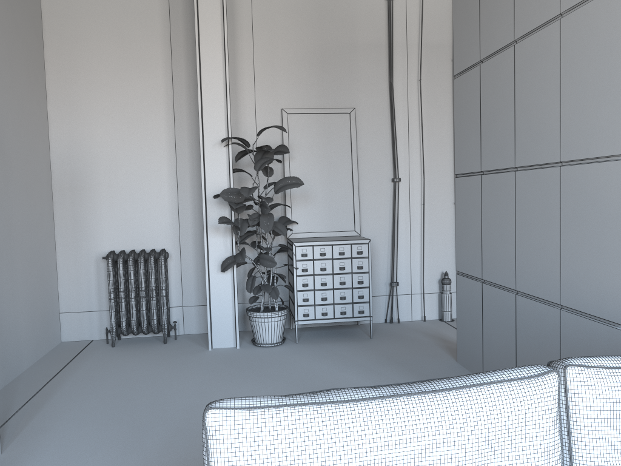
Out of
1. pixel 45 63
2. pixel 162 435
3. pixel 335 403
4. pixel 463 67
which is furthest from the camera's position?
pixel 45 63

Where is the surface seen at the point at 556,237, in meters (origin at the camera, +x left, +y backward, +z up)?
(-1.42, -3.12, -0.03)

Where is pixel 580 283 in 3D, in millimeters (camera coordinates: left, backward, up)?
(-1460, -2913, -271)

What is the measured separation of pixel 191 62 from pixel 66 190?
1.90m

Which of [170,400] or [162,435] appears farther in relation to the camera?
[170,400]

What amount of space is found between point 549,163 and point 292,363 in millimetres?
2731

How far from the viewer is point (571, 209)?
296cm

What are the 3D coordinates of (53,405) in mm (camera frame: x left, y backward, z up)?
(1883, -3942, -1260)

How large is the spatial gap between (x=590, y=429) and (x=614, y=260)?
4.46 feet

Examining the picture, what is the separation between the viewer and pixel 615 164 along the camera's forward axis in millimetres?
2600

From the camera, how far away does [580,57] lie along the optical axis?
9.32ft

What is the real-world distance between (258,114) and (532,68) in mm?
3237

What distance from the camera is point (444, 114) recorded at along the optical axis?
20.2 ft

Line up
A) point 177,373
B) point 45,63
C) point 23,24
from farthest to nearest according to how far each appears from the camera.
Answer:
point 45,63 → point 23,24 → point 177,373

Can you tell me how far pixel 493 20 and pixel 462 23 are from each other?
56 cm

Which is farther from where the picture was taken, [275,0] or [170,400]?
[275,0]

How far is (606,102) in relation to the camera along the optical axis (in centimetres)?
265

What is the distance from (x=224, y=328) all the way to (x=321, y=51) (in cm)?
316

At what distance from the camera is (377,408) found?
145 cm

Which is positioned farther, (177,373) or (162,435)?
(177,373)

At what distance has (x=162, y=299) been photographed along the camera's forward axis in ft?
18.2

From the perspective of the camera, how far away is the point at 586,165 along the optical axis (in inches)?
111

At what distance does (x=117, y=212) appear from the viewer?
576cm
